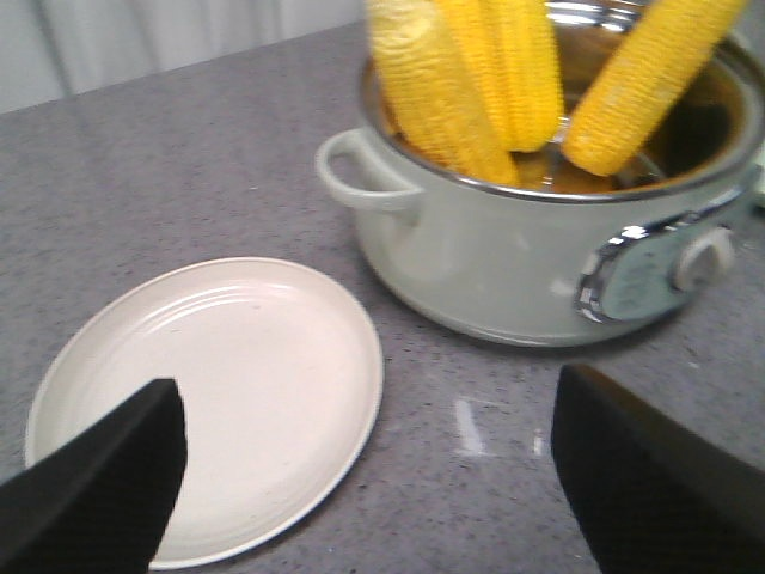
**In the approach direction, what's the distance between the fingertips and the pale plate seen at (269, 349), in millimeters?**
To be level with the pale plate seen at (269, 349), the gripper must still advance 236mm.

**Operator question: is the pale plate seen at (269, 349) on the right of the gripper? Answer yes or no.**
no

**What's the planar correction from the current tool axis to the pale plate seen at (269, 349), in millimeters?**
The in-plane displacement from the gripper axis to the pale plate seen at (269, 349) amounts to 61mm to the left and 122mm down.

